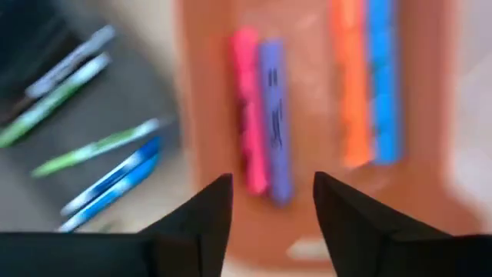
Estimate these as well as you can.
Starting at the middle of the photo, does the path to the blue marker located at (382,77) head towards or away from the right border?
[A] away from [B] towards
[B] towards
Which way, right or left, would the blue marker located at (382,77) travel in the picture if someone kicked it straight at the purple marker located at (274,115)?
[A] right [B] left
[B] left
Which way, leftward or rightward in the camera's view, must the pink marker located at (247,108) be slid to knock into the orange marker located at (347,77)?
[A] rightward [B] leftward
[A] rightward
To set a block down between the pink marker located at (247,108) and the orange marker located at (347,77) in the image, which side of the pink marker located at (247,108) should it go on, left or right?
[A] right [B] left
[A] right
